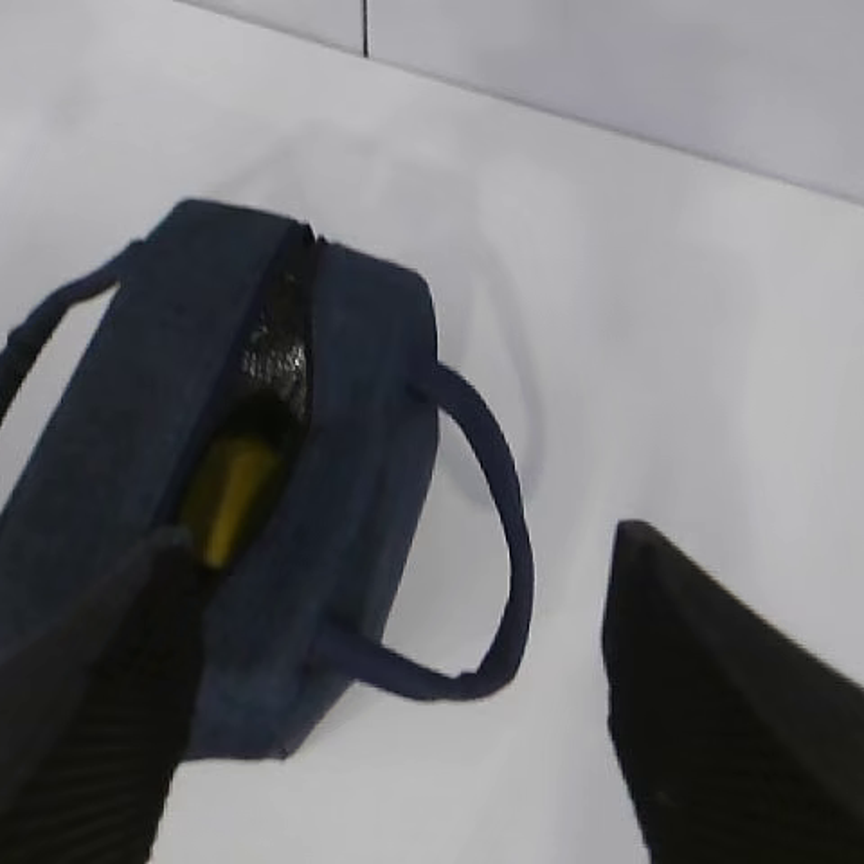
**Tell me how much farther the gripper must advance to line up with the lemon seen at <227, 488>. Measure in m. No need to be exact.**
0.27

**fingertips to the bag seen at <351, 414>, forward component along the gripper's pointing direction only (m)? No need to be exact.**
0.19

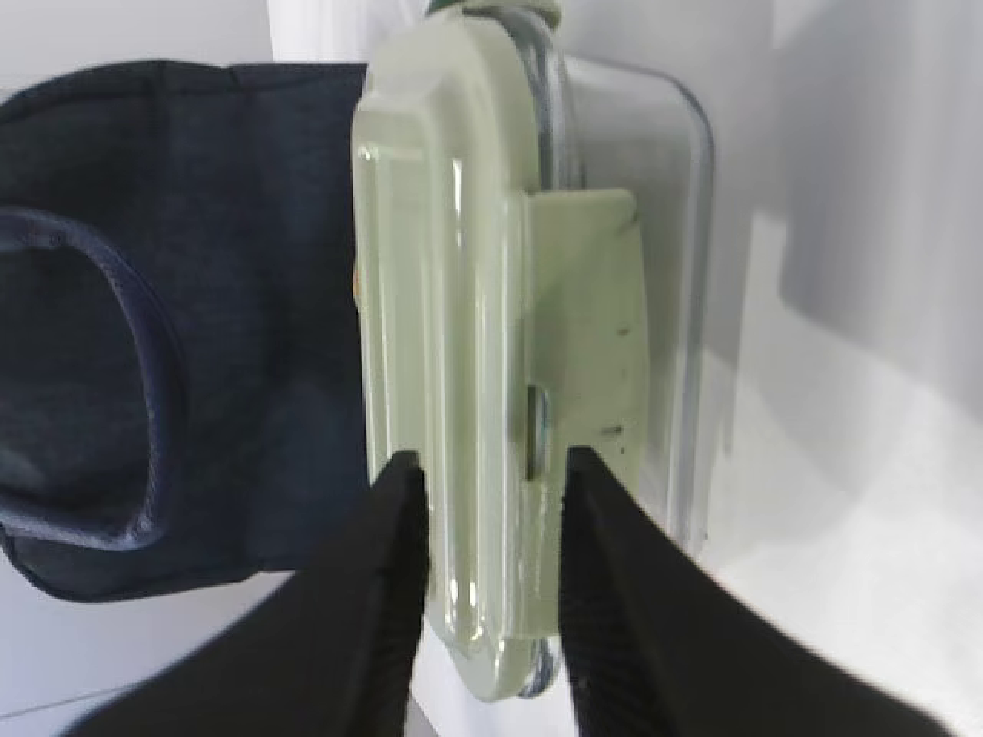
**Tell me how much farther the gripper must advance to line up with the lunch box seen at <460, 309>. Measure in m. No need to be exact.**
0.03

